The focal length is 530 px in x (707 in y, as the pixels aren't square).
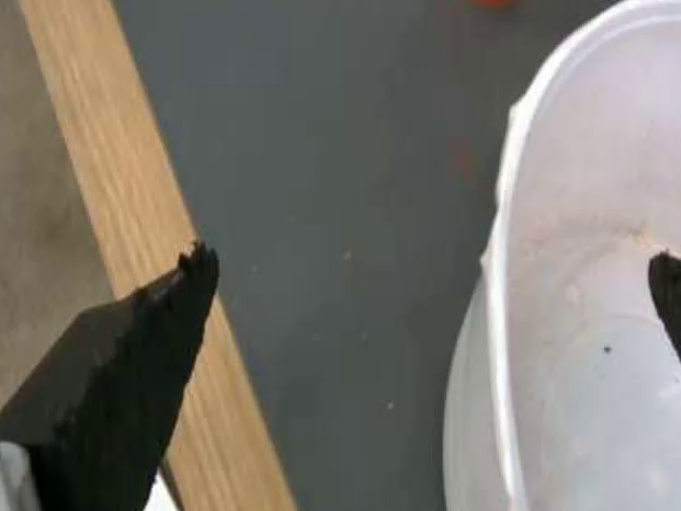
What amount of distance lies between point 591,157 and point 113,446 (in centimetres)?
19.8

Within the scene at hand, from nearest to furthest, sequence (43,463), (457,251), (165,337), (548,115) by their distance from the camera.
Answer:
(43,463) < (165,337) < (548,115) < (457,251)

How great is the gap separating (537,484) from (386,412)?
0.212ft

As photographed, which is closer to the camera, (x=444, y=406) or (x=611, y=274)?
(x=444, y=406)

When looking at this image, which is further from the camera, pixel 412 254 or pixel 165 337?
pixel 412 254

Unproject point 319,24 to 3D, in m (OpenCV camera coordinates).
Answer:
(-0.010, -0.087, 0.271)

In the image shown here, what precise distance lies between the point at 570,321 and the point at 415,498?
0.094 meters

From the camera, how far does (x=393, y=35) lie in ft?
0.911

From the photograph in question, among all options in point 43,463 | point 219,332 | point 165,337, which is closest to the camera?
point 43,463

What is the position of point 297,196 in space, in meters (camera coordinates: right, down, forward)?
(-0.018, -0.019, 0.235)

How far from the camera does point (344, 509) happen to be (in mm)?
194

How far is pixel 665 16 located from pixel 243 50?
17.9cm

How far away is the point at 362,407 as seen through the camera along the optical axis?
20.8cm

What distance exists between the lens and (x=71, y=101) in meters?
0.234

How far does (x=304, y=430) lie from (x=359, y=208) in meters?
0.078

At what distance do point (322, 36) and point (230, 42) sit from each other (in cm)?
4.5

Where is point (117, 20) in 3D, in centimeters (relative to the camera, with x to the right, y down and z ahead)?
(-9.9, -7.9, 25.1)

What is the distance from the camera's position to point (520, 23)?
0.298m

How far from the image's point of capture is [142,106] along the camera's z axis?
0.238 metres

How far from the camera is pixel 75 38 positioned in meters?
0.244

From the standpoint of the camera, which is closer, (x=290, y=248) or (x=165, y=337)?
(x=165, y=337)

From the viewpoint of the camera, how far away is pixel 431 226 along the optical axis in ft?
0.792

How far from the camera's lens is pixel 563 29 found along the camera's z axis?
30.4 centimetres
